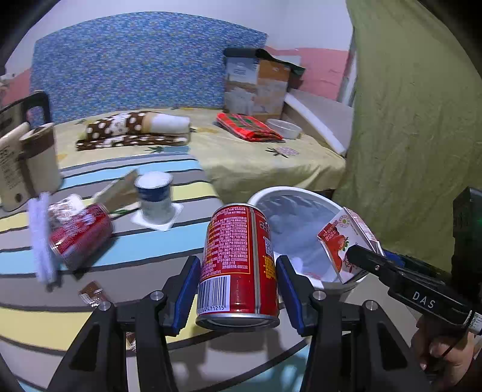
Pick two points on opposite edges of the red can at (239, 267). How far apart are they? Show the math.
Physical size ≈ 4.4 cm
Opposite edges: (201, 267), (274, 267)
Apparent size = 274 - 201 = 73 px
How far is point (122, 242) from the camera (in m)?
0.203
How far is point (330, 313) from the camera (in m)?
0.062
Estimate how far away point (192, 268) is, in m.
0.101
